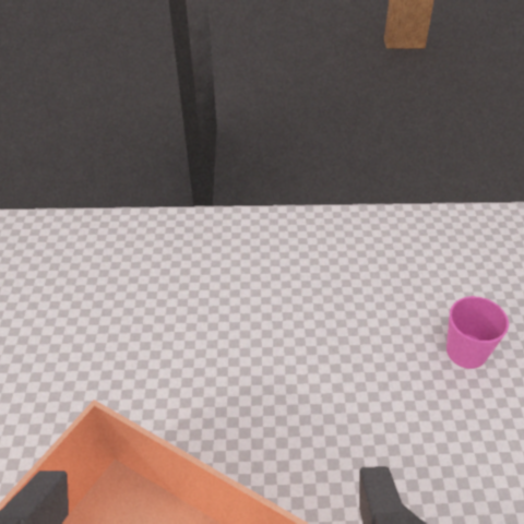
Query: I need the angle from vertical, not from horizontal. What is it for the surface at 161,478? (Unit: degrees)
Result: 0
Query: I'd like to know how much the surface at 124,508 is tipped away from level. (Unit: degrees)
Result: 0
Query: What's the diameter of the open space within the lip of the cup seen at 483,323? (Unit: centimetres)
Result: 4.2
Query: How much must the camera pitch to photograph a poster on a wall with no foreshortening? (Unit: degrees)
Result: 47
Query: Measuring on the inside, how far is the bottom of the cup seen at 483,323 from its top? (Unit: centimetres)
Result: 4.0
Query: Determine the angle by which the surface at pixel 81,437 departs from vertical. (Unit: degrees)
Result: 0
